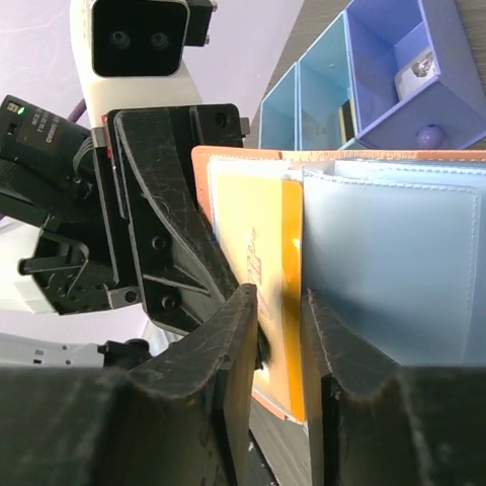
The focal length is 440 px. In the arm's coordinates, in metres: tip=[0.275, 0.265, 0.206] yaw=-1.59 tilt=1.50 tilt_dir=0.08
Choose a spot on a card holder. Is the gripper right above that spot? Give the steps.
Card holder: at (390, 232)
Where the gripper would land: (278, 293)
Error right in the image ≈ 0.049 m
Error up in the image ≈ -0.001 m
Image right, in the arm's axes = (cos(yaw), sin(yaw)) = (cos(-1.59), sin(-1.59)) = (-0.019, -1.000)
Image up, in the arm's axes = (-sin(yaw), cos(yaw)) = (1.000, -0.019)
Move = error right × image right + error up × image up = 0.049 × (-0.019, -1.000) + (-0.001) × (1.000, -0.019) = (-0.002, -0.049) m
Target = tip + move = (0.275, 0.265) + (-0.002, -0.049) = (0.273, 0.216) m
Distance to move = √((-0.002)² + (-0.049)²) = 0.049 m
Lined up (within 0.02 m)? 0.049 ≥ 0.02, so no
